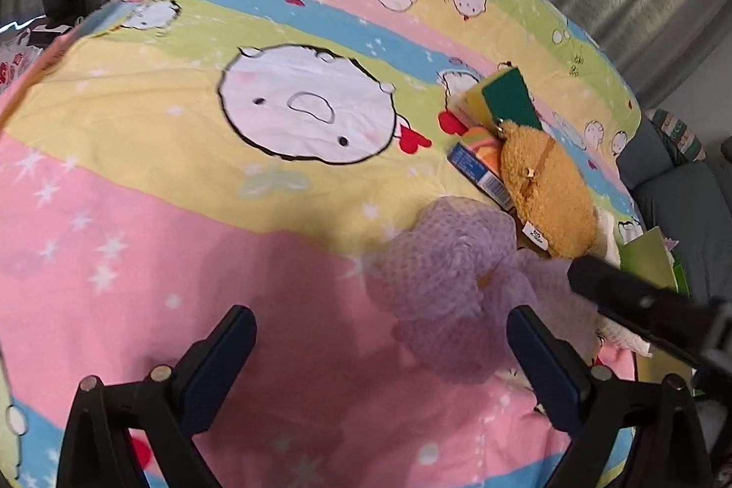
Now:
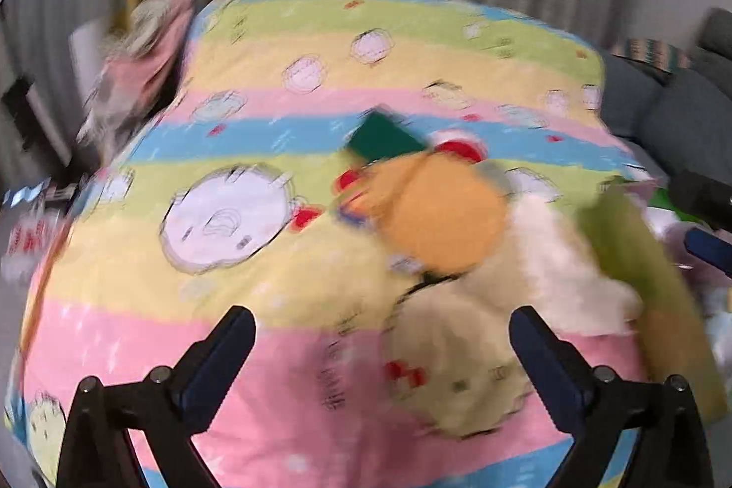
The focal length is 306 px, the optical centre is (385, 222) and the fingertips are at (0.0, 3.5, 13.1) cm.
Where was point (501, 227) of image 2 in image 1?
[595, 232]
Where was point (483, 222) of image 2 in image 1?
[588, 222]
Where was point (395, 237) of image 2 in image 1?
[538, 208]
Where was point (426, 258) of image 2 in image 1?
[554, 239]
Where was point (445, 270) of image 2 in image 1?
[560, 255]
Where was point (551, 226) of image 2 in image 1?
[614, 246]
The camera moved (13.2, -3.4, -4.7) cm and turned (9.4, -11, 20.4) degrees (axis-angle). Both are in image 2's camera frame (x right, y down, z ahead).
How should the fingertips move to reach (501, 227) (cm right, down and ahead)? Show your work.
Match in image 1: (595, 232)
Lens distortion: too large to triangulate
Depth by eye ≈ 23.6 cm
Right of the camera ≈ 9.4 cm
Down from the camera ≈ 0.4 cm
From the fingertips = (right, down, depth) − fingertips = (9.4, 0.4, 23.6) − (0.0, 3.5, 13.1) = (9.4, -3.1, 10.5) cm
Would the fingertips close on that exact spot? no
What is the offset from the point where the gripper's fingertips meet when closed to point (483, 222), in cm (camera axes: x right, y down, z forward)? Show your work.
Match in image 1: (588, 222)
Lens distortion: too large to triangulate
Depth by eye ≈ 23.5 cm
Right of the camera ≈ 7.8 cm
Down from the camera ≈ 0.0 cm
From the fingertips = (right, down, depth) − fingertips = (7.8, 0.0, 23.5) − (0.0, 3.5, 13.1) = (7.8, -3.5, 10.4) cm
Would the fingertips close on that exact spot? no
